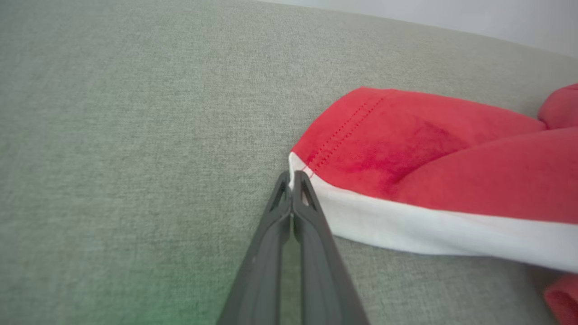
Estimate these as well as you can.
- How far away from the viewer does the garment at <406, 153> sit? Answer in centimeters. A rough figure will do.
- About 11 centimeters
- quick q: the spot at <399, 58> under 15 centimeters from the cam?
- No
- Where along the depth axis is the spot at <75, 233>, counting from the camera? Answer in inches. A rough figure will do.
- About 3 inches
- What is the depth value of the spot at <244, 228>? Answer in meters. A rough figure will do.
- About 0.09 meters
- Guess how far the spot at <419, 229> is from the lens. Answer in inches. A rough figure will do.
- About 4 inches
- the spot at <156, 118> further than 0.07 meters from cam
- Yes
